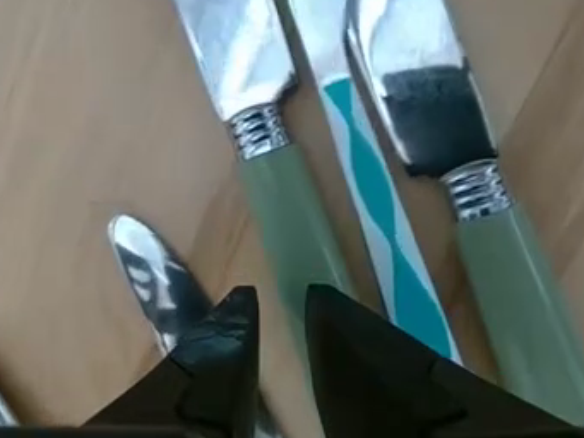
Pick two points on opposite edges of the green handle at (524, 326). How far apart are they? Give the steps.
Physical size: about 1.5 cm
Opposite edges: (490, 339), (567, 310)
Size in the image = sqrt((567 - 490)^2 + (339 - 310)^2) = 82 px
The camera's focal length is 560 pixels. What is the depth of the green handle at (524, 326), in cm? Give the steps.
Distance = focal length * physical size / size in the image = 560 * 1.5 / 82 = 10.2 cm
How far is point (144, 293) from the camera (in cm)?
11.9
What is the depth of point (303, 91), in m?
0.11
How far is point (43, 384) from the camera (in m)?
0.13
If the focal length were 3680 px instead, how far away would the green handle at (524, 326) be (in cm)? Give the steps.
Distance = focal length * physical size / size in the image = 3680 * 1.5 / 82 = 67.3 cm
